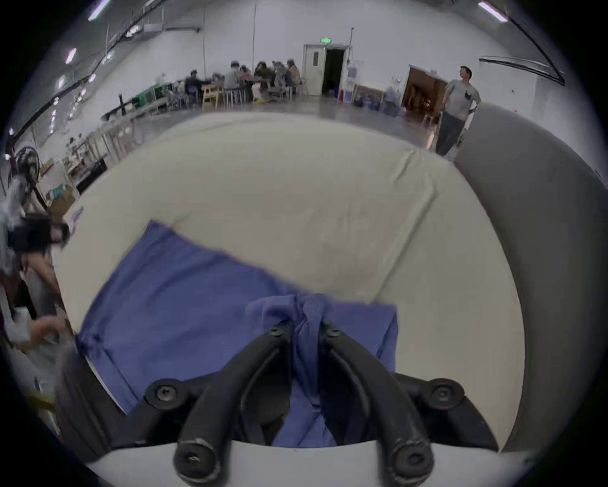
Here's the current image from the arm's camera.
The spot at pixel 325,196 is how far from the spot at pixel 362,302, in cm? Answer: 27.3 cm
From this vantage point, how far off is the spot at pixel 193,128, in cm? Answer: 81.2 cm
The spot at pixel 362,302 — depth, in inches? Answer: 10.6 in
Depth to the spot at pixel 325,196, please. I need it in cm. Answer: 43.6 cm
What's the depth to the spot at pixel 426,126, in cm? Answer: 454.1 cm
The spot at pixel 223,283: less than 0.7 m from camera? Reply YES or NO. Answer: YES
